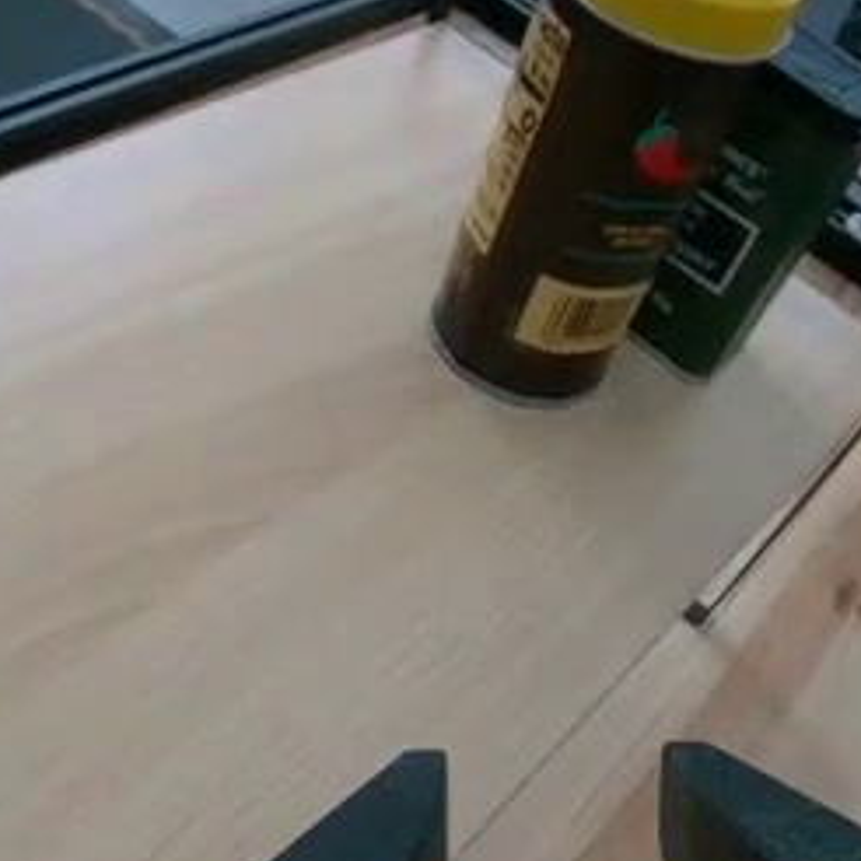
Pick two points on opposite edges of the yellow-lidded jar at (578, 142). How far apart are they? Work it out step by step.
True size ≈ 4.6 cm
Edges: (504, 105), (692, 199)
Apparent size = √((692 − 504)² + (199 − 105)²) = 210 px
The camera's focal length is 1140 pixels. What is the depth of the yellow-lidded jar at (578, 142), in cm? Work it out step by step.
Distance from the camera = focal length × true size / apparent size = 1140 × 4.6 / 210 = 25.0 cm
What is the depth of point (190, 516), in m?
0.239
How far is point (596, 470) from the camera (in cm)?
28.2
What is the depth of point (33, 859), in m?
0.190
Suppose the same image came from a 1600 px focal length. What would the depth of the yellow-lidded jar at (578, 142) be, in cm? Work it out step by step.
Distance from the camera = focal length × true size / apparent size = 1600 × 4.6 / 210 = 35.0 cm
